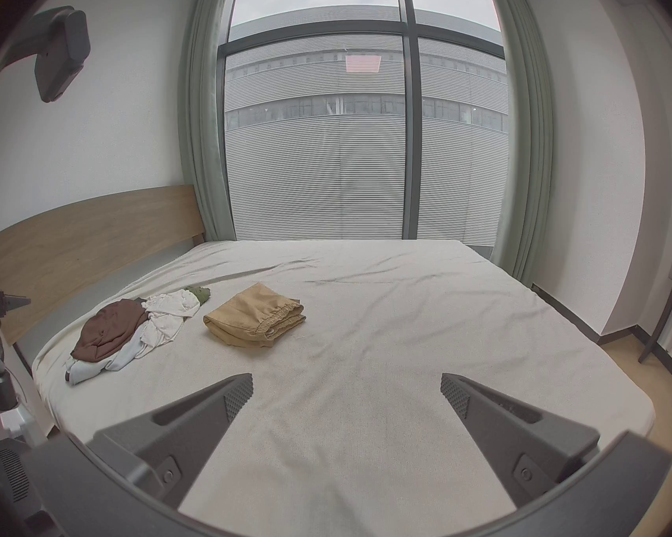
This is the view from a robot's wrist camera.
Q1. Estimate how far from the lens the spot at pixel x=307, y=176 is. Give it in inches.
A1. 55.9

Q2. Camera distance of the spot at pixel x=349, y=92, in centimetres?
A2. 116.9

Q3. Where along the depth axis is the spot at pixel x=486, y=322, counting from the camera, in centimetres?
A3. 49.0

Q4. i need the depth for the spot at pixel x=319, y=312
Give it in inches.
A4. 23.6

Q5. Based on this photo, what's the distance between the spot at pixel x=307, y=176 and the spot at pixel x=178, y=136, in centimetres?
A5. 109.1

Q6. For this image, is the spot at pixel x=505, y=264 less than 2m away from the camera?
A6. yep

